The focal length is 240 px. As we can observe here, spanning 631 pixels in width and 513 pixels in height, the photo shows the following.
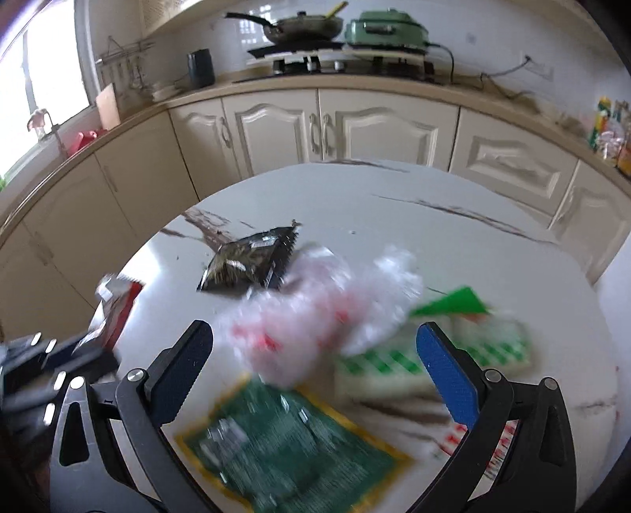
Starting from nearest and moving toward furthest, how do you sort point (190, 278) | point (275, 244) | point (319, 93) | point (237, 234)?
point (275, 244), point (190, 278), point (237, 234), point (319, 93)

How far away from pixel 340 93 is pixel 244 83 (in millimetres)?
353

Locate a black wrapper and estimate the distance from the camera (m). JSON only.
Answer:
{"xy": [249, 263], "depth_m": 0.165}

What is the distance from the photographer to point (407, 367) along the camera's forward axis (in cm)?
11.9

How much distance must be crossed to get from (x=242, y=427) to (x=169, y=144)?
4.087 ft

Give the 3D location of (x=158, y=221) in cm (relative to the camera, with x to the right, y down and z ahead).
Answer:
(-78.3, -16.9, 105.8)

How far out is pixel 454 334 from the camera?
0.128 meters

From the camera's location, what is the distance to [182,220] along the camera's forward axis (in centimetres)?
26.4

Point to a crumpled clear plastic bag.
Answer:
(316, 316)

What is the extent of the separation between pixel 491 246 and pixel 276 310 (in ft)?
0.701

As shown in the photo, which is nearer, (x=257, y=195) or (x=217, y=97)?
(x=257, y=195)

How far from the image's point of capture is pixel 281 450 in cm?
10.2

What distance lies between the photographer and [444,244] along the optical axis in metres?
0.205

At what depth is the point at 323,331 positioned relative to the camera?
0.124 m

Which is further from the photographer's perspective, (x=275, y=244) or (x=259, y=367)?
(x=275, y=244)

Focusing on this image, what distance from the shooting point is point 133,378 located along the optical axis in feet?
0.197

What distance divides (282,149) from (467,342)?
32.46 inches

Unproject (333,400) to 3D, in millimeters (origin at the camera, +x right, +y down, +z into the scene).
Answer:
(12, 87, 127)

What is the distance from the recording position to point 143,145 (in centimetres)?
83.0
